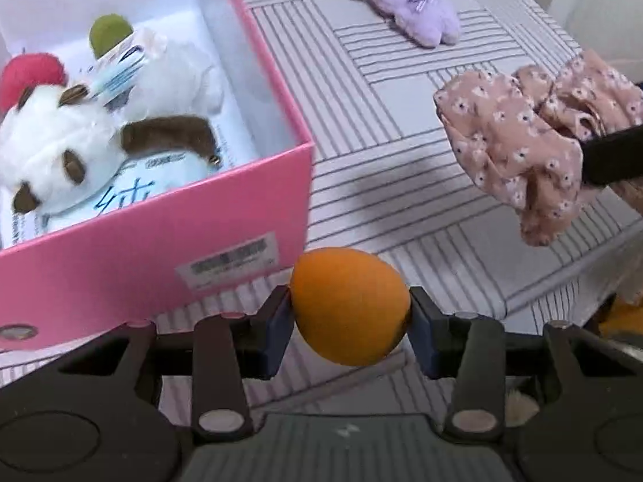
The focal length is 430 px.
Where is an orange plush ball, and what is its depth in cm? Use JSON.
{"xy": [351, 304], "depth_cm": 13.3}
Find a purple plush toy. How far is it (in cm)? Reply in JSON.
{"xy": [418, 4], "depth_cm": 35.9}
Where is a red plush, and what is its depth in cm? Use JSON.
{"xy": [30, 70], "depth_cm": 26.7}
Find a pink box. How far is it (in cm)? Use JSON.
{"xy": [110, 271], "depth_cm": 16.2}
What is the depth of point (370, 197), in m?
0.280
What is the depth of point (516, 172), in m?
0.142
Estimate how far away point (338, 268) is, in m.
0.141
